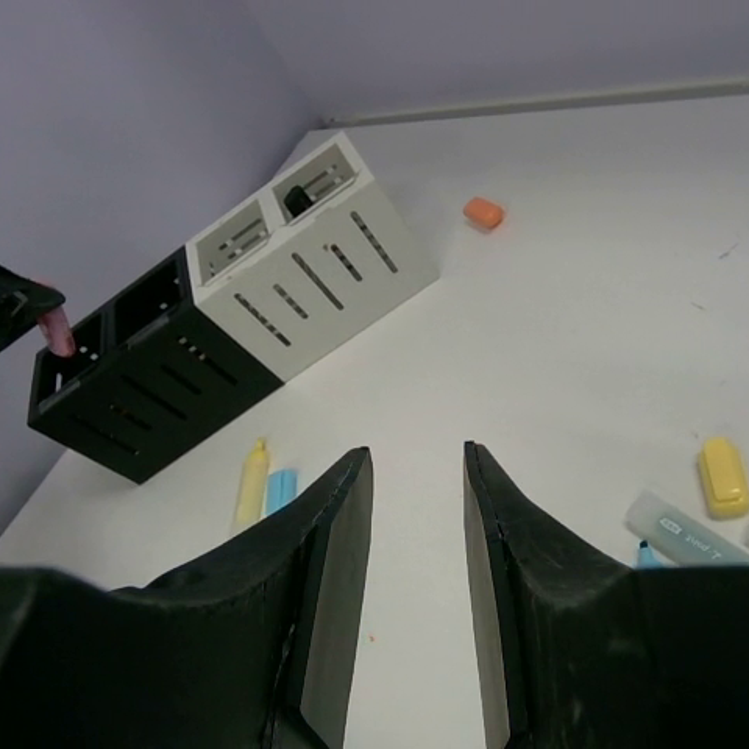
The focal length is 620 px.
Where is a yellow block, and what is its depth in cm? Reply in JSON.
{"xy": [721, 468], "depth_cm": 36.5}
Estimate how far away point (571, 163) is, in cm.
60.8
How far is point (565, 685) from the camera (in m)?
0.046
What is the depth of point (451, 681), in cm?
38.3
